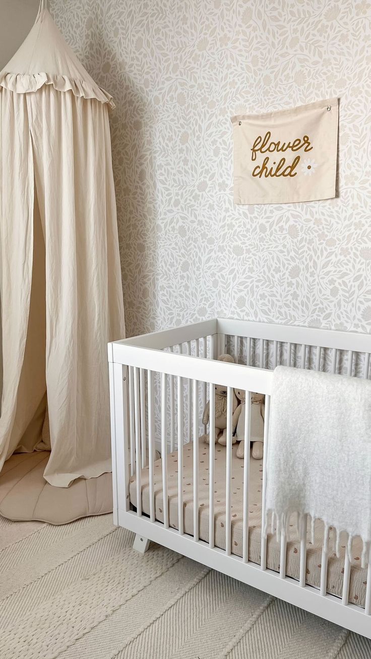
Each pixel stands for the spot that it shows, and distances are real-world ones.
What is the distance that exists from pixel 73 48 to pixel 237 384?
221 cm

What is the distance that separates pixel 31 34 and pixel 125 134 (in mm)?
593

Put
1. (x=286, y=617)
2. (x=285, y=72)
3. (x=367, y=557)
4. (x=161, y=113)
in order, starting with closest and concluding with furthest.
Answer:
1. (x=367, y=557)
2. (x=286, y=617)
3. (x=285, y=72)
4. (x=161, y=113)

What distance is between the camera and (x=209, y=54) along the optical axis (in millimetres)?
2217

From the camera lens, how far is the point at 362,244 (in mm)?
1915

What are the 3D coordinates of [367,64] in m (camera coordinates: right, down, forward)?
(0.64, -0.93, 1.81)

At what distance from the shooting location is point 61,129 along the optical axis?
2.21 m

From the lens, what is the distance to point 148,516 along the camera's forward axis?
6.05 ft

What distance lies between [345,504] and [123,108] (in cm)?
215

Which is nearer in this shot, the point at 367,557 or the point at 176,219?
the point at 367,557

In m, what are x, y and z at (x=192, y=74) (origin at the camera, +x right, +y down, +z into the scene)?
(0.03, -1.13, 2.29)

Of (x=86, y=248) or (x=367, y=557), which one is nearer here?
(x=367, y=557)

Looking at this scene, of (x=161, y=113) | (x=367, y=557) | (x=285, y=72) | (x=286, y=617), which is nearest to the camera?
(x=367, y=557)

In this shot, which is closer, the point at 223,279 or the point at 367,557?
the point at 367,557

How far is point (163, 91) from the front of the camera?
94.7 inches

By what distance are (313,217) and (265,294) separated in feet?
1.25

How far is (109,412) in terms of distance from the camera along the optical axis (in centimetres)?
247

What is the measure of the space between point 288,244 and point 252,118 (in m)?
0.54

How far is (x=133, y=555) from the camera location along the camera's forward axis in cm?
184

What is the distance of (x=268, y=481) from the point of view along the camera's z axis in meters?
1.31

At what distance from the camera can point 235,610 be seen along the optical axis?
156 cm

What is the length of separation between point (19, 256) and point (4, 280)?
14cm

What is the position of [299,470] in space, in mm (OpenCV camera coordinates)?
(285, 351, 1286)
